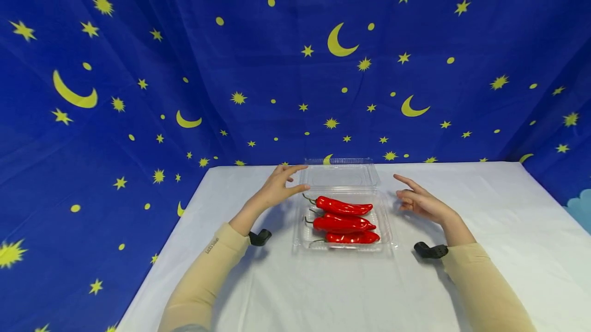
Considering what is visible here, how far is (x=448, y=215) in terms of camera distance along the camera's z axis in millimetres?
445

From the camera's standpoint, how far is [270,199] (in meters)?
0.447

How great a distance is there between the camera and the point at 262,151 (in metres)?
0.716

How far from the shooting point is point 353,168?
714 millimetres

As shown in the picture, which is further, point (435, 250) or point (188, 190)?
point (188, 190)

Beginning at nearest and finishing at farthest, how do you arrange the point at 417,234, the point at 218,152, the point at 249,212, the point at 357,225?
the point at 249,212 < the point at 357,225 < the point at 417,234 < the point at 218,152

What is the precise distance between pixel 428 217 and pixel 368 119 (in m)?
0.323

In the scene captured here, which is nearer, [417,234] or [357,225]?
[357,225]

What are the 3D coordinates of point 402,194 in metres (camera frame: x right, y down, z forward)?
(0.244, 0.073, 0.508)

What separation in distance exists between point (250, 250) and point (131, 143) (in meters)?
0.377

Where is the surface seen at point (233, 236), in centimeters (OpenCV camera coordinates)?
(-11.8, 14.6, 40.5)

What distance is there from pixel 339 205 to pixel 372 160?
26.7 centimetres

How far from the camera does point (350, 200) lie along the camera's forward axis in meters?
0.598

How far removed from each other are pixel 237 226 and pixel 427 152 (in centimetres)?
60.2

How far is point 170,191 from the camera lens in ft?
1.893

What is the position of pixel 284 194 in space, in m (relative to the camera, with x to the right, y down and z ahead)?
(-0.028, 0.068, 0.462)

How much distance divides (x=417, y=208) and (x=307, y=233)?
0.279 meters

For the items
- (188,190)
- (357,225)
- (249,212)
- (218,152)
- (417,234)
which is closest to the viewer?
(249,212)

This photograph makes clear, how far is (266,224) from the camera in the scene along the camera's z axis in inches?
22.95

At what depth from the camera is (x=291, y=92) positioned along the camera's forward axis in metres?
0.564

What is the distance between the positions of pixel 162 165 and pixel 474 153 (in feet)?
2.921

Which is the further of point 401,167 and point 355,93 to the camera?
point 401,167

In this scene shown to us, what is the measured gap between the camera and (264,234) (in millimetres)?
460
